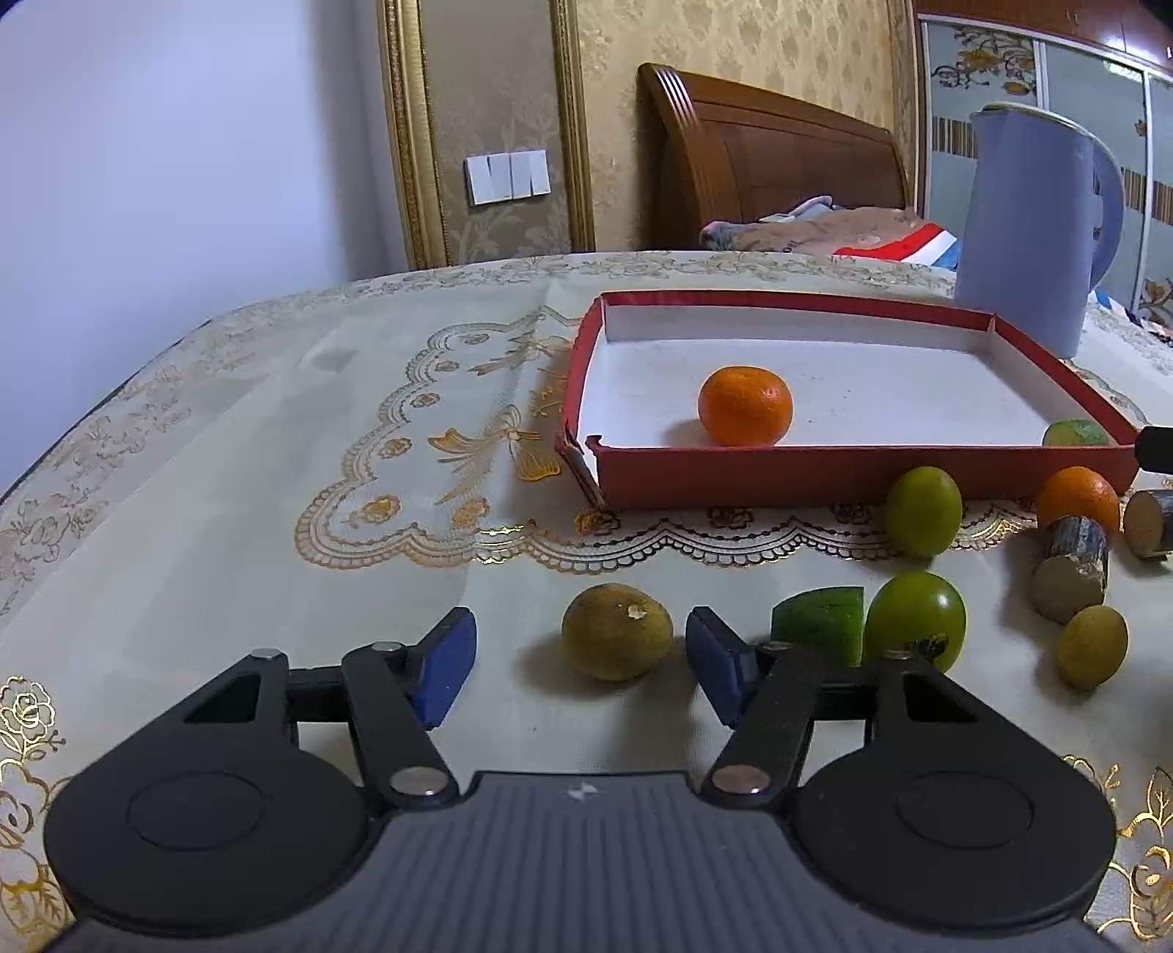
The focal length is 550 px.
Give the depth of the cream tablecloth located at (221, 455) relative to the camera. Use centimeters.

28.1 centimeters

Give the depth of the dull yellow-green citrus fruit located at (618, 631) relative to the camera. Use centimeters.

14.4 centimeters

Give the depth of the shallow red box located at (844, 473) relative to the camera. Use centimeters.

19.4 centimeters

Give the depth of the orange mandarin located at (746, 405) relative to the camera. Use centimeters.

23.1 centimeters

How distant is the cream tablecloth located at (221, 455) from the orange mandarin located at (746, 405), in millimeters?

295 millimeters

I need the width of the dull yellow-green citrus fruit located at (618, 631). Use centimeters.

3.1 centimeters

